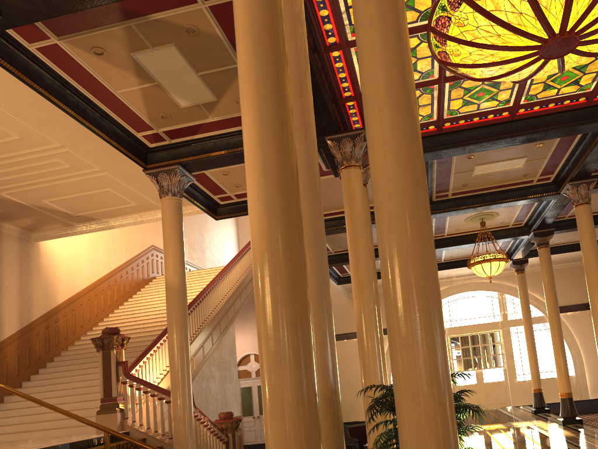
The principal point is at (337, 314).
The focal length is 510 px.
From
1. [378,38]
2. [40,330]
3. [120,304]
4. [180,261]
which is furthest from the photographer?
[120,304]

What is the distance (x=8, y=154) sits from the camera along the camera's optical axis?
27.9 feet

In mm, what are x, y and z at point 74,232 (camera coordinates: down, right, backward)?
(-1973, -6394, -12218)

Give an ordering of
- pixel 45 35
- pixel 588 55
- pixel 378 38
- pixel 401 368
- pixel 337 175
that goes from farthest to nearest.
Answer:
pixel 337 175 → pixel 588 55 → pixel 45 35 → pixel 378 38 → pixel 401 368

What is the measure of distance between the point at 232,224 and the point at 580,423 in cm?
1878

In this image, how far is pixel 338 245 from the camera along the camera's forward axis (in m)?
16.0

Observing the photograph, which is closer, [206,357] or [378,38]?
[378,38]

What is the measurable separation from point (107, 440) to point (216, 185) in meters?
5.86

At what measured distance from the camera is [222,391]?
13112 mm

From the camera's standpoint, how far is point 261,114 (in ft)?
10.8

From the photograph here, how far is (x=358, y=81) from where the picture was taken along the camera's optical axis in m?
7.31

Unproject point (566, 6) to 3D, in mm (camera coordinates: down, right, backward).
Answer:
(-3311, 2391, -5448)

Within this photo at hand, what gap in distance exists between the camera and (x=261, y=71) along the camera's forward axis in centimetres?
332

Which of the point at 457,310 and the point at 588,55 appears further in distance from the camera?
the point at 457,310

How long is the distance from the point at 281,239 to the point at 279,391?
0.94 m

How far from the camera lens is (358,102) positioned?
776 cm

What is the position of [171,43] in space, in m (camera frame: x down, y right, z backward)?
(-3.28, -2.06, -6.14)

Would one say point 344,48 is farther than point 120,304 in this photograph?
No

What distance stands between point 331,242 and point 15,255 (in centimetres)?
824

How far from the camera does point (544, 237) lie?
15.5 meters

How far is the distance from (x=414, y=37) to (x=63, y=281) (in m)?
10.9

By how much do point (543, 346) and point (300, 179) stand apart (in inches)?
862

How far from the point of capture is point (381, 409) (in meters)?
3.47
